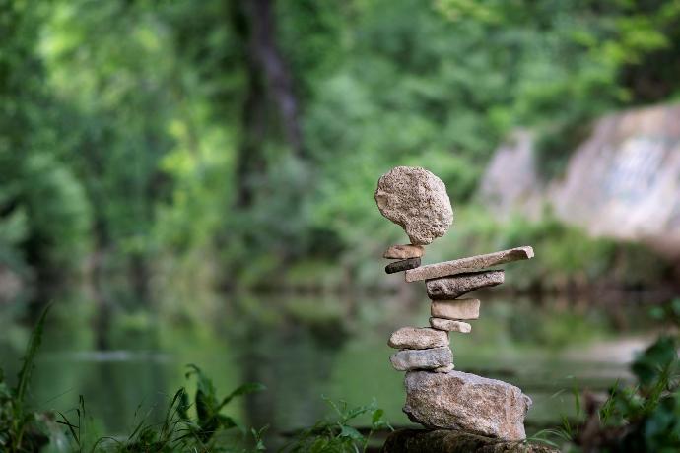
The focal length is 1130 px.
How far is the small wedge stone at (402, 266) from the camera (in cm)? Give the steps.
Opposite edges: (384, 269), (421, 261)
True size ≈ 18.0 cm
Apparent size = √((421 − 384)² + (269 − 261)²) = 38 px
Depth = focal length × true size / apparent size = 1130 × 18.0 / 38 = 535.3 cm
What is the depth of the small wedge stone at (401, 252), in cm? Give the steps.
Opposite edges: (384, 253), (424, 251)
True size ≈ 19.9 cm
Apparent size = √((424 − 384)² + (253 − 251)²) = 40 px
Depth = focal length × true size / apparent size = 1130 × 19.9 / 40 = 562.2 cm
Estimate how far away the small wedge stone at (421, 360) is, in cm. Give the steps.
Opposite edges: (390, 361), (453, 357)
True size ≈ 29.7 cm
Apparent size = √((453 − 390)² + (361 − 357)²) = 63 px
Depth = focal length × true size / apparent size = 1130 × 29.7 / 63 = 532.7 cm
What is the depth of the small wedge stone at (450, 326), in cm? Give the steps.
Opposite edges: (429, 323), (471, 328)
True size ≈ 20.2 cm
Apparent size = √((471 − 429)² + (328 − 323)²) = 42 px
Depth = focal length × true size / apparent size = 1130 × 20.2 / 42 = 543.5 cm
